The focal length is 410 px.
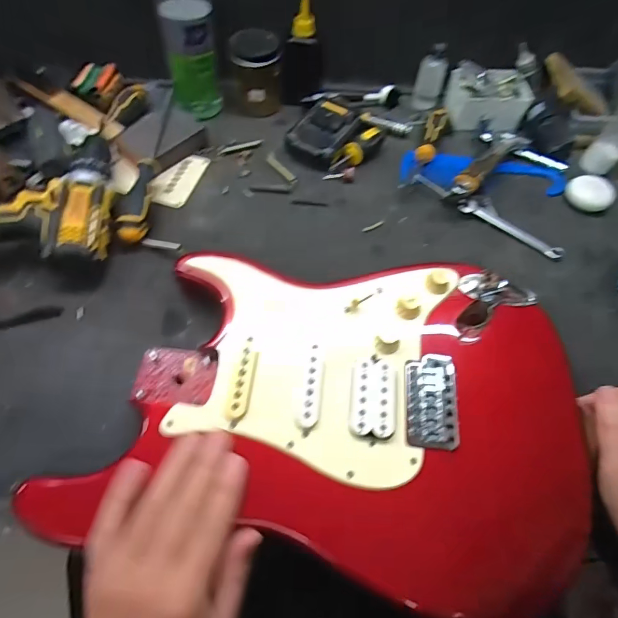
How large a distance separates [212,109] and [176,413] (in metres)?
0.466

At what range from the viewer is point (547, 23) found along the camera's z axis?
0.573 metres

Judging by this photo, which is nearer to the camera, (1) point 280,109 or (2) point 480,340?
(2) point 480,340

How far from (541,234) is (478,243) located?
10.3 centimetres

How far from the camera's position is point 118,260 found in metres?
0.453

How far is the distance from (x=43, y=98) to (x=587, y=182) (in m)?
0.737

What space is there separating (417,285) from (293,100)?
15.90 inches

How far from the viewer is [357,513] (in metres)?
0.314

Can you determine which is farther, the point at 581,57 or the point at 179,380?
the point at 581,57

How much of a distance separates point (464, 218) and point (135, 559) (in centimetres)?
49.1

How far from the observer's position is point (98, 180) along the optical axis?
458 millimetres

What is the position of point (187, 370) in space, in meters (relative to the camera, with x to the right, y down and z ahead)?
(-0.113, 0.057, 0.379)

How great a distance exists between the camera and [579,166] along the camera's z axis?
1.940 ft

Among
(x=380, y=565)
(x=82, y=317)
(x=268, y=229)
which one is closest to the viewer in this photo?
(x=380, y=565)

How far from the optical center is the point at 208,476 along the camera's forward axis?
30.6 centimetres

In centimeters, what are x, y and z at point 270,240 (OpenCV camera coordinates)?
(-4.8, -8.5, 50.0)

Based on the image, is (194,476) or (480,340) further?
(480,340)

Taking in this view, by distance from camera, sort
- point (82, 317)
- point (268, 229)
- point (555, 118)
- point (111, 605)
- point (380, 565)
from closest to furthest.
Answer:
1. point (111, 605)
2. point (380, 565)
3. point (82, 317)
4. point (268, 229)
5. point (555, 118)

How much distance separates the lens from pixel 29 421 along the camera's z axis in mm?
381

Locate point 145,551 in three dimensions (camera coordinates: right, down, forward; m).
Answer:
(-0.113, 0.167, 0.279)

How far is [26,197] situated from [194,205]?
0.177 metres

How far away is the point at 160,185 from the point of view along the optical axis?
0.521 metres

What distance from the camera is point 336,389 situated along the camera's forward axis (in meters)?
0.349
